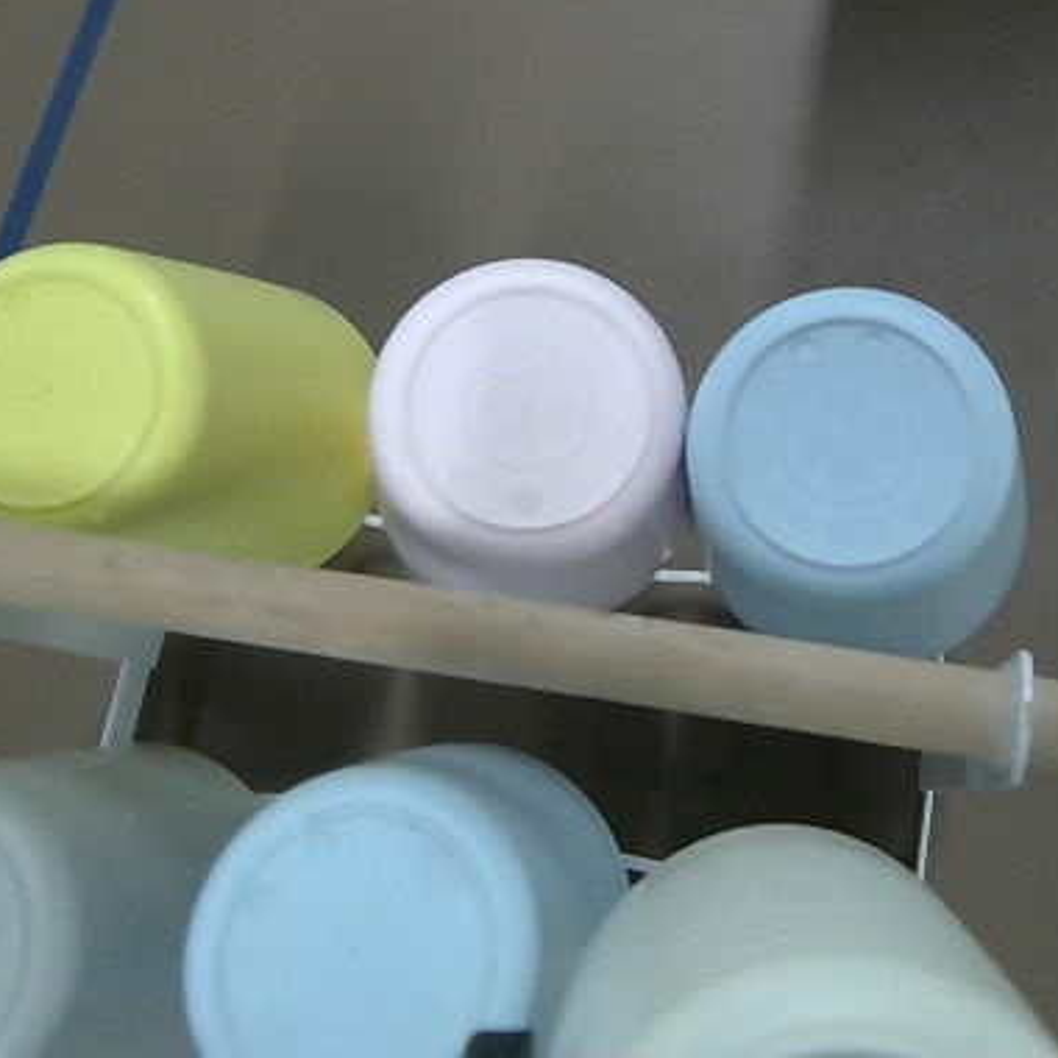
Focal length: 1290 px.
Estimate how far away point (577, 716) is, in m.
0.370
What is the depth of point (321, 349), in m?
0.290
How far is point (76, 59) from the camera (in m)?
0.449
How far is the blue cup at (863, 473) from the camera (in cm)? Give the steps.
Real size ≈ 5.8 cm
Edge pixels: (689, 473), (1023, 473)
Apparent size = 1023 - 689 = 334 px
Distance = focal length * real size / apparent size = 1290 * 5.8 / 334 = 22.4 cm
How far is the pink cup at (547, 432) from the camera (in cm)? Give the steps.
Real size ≈ 5.6 cm
Edge pixels: (368, 427), (682, 437)
Apparent size = sqrt((682 - 368)^2 + (437 - 427)^2) = 314 px
Distance = focal length * real size / apparent size = 1290 * 5.6 / 314 = 23.0 cm
